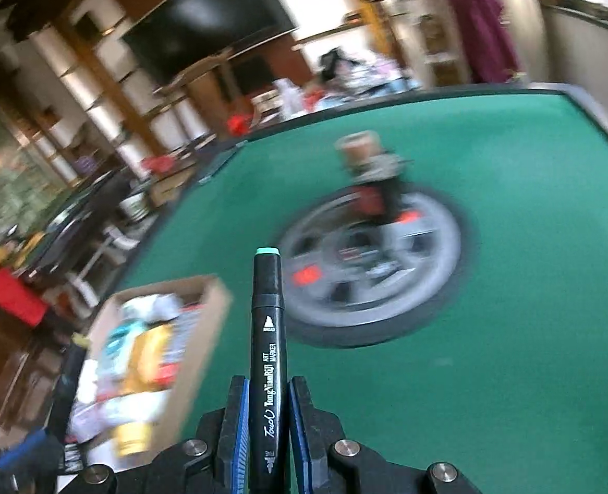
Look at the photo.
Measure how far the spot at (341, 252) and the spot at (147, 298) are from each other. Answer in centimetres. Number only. 24.1
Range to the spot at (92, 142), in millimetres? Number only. 2826
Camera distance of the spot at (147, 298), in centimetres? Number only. 36.1
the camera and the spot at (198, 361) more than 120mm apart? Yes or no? yes
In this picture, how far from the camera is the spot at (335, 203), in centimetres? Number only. 40.3
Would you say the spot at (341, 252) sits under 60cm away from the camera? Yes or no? yes
